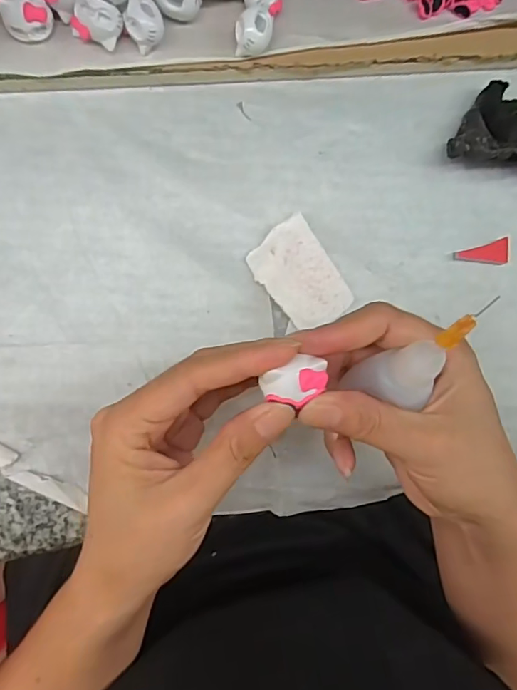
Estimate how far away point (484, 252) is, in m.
0.308
